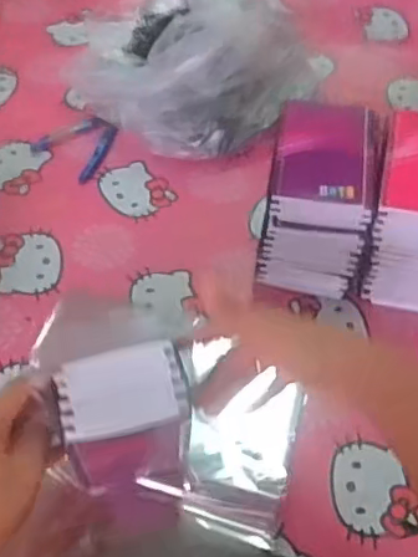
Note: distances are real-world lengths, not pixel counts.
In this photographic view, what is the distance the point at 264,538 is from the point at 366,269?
0.879 feet

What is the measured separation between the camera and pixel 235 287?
733 millimetres

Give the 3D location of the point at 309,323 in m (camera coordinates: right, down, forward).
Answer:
(0.101, 0.046, 0.703)

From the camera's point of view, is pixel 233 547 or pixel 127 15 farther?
pixel 127 15

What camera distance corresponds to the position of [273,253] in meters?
0.68

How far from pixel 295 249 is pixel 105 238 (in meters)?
0.22

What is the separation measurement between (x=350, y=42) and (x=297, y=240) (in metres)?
0.46

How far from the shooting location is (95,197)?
0.80m

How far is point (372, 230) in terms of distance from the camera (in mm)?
640

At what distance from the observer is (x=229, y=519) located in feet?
1.95

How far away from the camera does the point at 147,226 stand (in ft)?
2.54

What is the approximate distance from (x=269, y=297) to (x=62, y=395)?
0.29 metres

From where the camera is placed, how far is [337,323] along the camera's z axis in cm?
70.5

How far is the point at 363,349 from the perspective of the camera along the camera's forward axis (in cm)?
68.5

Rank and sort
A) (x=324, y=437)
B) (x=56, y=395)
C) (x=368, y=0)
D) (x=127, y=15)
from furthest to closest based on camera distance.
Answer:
(x=368, y=0), (x=127, y=15), (x=324, y=437), (x=56, y=395)

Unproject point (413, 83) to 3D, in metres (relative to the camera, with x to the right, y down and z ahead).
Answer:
(0.273, -0.260, 0.915)

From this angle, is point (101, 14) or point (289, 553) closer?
point (289, 553)

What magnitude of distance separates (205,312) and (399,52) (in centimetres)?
51.5

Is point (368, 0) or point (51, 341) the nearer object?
point (51, 341)

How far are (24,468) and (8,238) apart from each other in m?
0.35

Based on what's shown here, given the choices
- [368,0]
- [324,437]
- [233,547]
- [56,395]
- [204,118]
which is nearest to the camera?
[56,395]

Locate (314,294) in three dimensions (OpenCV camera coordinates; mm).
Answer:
(108, 16, 711)

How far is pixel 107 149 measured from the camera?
2.737 ft
